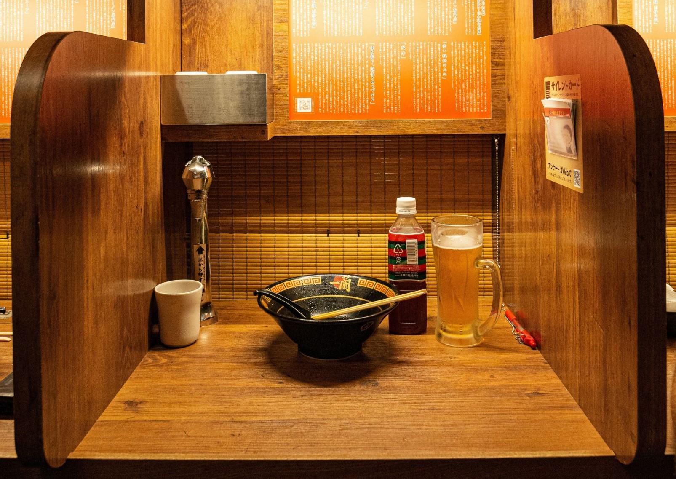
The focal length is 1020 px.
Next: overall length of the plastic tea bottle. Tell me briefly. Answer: About 0.21m.
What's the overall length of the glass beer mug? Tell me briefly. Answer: 0.20m or so.
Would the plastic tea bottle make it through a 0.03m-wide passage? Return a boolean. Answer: false
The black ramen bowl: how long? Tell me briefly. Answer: 0.20m end to end.
